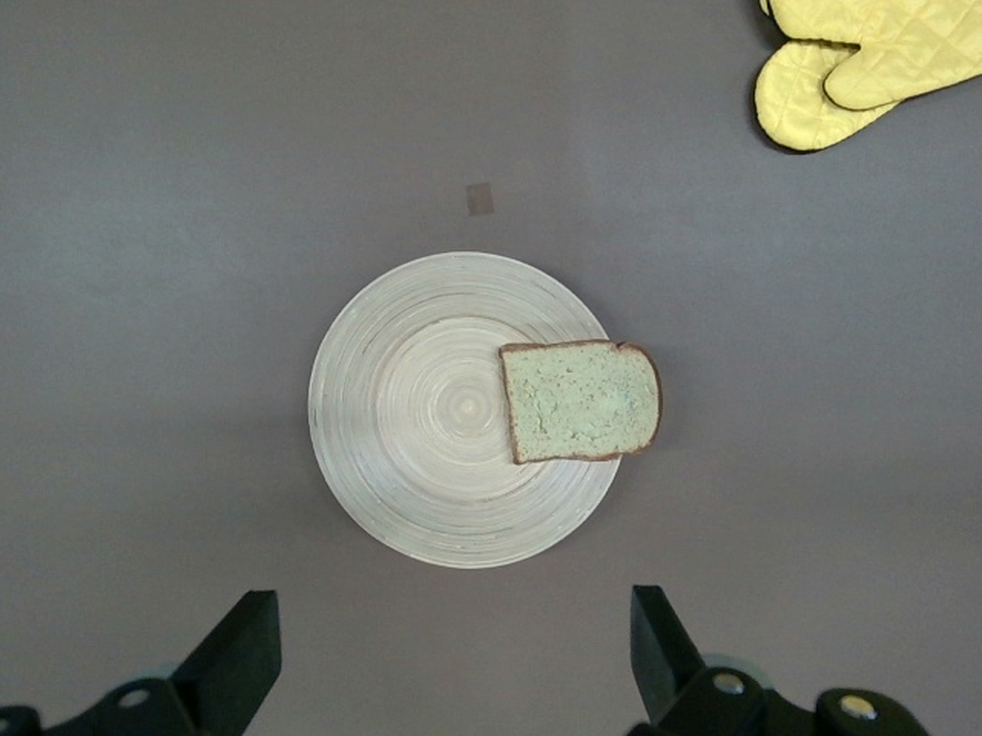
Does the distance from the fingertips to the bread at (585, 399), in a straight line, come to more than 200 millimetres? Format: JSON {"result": true}
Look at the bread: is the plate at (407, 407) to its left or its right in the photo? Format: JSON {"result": "left"}
